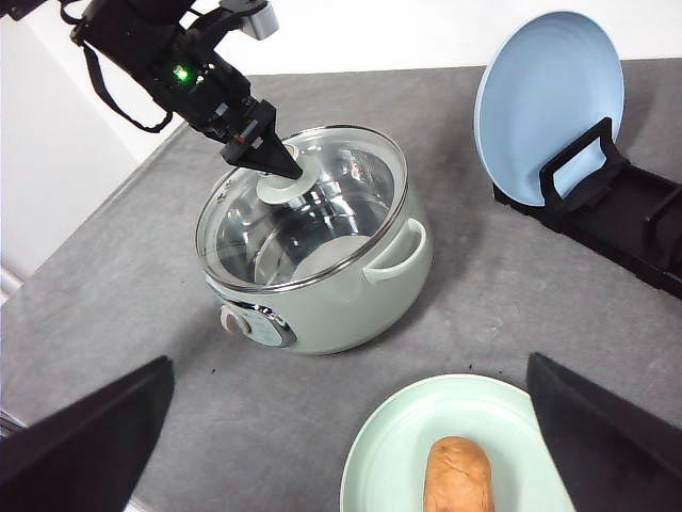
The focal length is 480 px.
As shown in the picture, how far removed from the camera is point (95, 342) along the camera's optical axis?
2.204ft

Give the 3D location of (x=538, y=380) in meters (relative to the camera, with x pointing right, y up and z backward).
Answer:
(0.044, -0.029, -0.113)

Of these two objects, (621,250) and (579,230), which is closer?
(621,250)

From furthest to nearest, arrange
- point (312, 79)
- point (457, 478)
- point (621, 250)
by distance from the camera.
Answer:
1. point (312, 79)
2. point (621, 250)
3. point (457, 478)

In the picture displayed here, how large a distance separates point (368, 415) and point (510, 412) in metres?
0.135

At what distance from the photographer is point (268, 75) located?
1.053 m

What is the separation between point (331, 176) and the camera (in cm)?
58.3

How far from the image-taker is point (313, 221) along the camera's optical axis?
611 millimetres

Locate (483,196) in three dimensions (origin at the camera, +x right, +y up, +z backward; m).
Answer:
(0.169, 0.073, -0.614)

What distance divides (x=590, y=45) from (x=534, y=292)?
0.887 ft

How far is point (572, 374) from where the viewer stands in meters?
0.107

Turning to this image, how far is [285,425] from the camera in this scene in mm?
497

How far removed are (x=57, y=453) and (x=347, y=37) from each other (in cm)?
92.6

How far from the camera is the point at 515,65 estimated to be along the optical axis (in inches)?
19.58

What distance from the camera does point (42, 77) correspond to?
135.5 centimetres

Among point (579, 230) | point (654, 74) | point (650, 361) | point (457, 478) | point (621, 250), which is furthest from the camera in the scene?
point (654, 74)

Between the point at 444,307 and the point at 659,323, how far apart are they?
0.197 m

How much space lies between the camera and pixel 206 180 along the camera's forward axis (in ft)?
2.799

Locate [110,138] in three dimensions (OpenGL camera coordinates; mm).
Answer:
(-775, 375, -1564)

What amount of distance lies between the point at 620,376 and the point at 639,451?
1.312 feet

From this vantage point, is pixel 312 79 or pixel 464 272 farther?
pixel 312 79

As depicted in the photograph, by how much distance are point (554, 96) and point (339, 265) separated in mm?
315

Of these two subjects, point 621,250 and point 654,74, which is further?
point 654,74
